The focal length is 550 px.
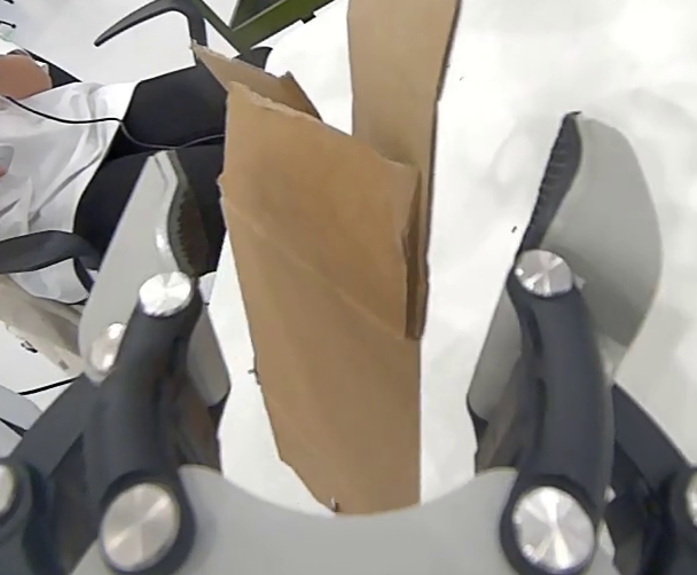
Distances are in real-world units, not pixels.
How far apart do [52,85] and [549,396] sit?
1004 mm

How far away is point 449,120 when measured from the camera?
393 mm

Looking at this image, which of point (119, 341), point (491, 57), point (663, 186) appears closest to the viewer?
point (119, 341)

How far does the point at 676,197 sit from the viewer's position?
0.270m

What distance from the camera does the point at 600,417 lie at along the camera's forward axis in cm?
7.4

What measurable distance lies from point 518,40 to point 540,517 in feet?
1.283

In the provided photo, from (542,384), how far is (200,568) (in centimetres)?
4.6

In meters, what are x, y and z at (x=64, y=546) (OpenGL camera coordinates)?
(-0.036, -0.032, -0.079)

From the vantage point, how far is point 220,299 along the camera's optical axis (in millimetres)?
486

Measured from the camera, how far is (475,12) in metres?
0.420

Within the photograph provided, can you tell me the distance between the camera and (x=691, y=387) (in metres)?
0.242

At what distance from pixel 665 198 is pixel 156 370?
0.279 m

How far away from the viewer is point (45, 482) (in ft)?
0.266

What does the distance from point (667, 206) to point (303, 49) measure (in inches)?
17.01

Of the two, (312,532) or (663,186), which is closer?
(312,532)

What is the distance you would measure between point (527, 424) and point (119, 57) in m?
2.888

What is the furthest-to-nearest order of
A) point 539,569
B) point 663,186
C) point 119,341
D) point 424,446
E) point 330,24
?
point 330,24 > point 424,446 > point 663,186 > point 119,341 > point 539,569

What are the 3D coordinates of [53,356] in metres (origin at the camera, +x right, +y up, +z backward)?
(-0.484, -0.109, -0.961)

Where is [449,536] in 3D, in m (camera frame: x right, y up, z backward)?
(0.011, -0.026, -0.065)

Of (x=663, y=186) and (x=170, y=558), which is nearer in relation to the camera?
(x=170, y=558)

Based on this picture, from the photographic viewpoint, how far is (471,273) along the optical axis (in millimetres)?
336

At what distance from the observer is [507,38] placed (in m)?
0.384

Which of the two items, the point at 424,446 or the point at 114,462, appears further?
the point at 424,446
